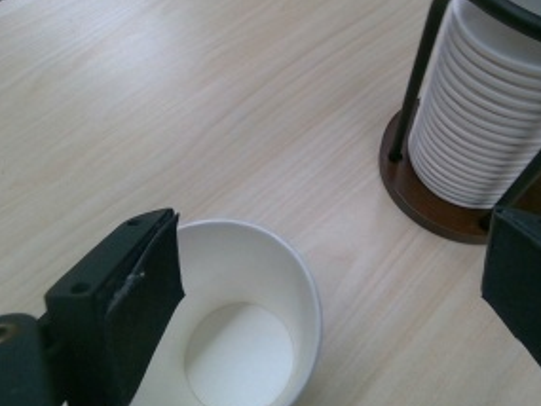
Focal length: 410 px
Give the pixel coordinates of the single white paper cup. Answer: x=245, y=334
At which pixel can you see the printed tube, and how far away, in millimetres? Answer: No printed tube in view, so I can't say.
